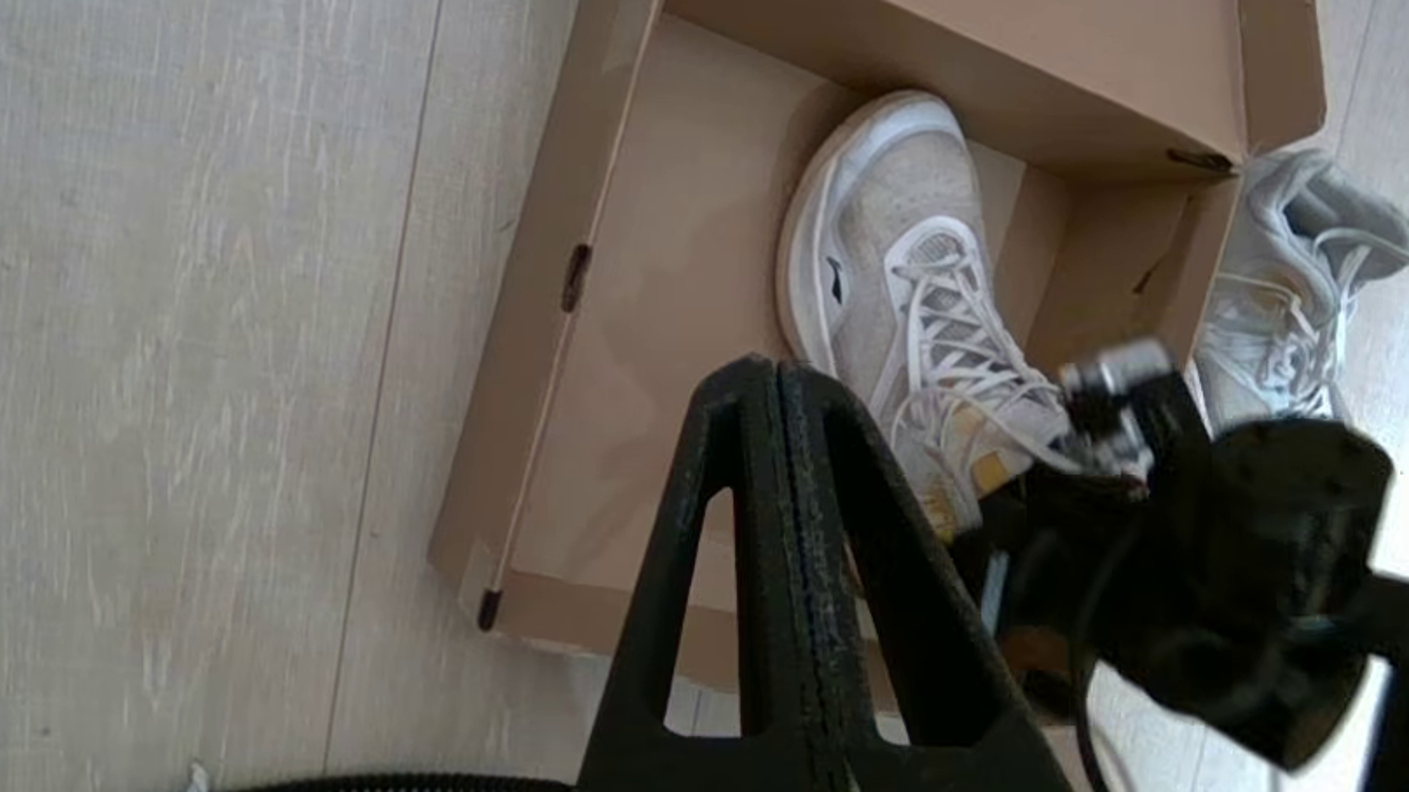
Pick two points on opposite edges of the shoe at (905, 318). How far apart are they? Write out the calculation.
True size ≈ 20.9 cm
Endpoints: (834, 132), (981, 515)
Apparent size = √((981 - 834)² + (515 - 132)²) = 410 px
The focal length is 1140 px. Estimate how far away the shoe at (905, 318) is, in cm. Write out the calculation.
Distance = focal length × true size / apparent size = 1140 × 20.9 / 410 = 58.1 cm
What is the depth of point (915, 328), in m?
0.584
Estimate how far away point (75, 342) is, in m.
0.513
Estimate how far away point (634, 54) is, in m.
0.455
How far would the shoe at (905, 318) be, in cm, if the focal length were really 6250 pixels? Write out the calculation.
Distance = focal length × true size / apparent size = 6250 × 20.9 / 410 = 318.6 cm
